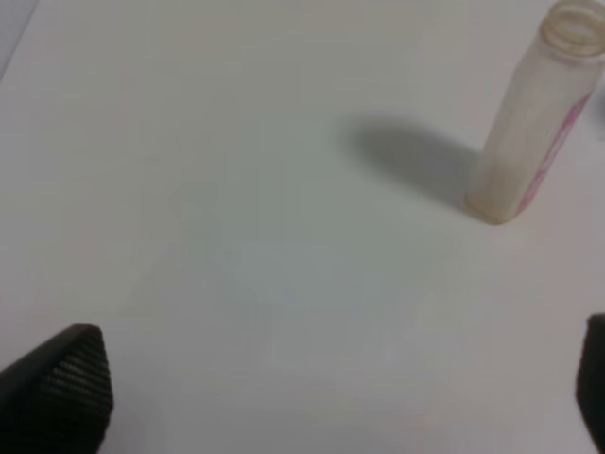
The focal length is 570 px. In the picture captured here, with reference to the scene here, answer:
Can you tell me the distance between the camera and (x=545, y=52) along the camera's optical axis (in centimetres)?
32.5

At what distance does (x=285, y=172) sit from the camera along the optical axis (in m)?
0.457

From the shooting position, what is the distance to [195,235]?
0.419m

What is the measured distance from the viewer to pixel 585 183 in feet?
1.498

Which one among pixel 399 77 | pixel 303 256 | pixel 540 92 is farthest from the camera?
pixel 399 77

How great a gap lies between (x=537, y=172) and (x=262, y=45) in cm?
28.9

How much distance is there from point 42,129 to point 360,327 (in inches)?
12.33

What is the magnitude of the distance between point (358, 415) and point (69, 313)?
196mm

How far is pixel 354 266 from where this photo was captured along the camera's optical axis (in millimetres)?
404

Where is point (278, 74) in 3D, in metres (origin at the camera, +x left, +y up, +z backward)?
(0.021, 0.137, -0.529)

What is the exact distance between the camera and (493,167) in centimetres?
39.9

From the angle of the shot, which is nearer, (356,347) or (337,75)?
(356,347)

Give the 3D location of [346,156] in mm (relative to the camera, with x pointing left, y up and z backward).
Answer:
(-37, 55, -469)

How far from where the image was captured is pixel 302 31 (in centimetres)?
56.9

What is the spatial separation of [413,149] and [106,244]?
0.251m

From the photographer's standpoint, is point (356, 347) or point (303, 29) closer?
point (356, 347)

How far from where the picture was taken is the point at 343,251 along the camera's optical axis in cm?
41.2
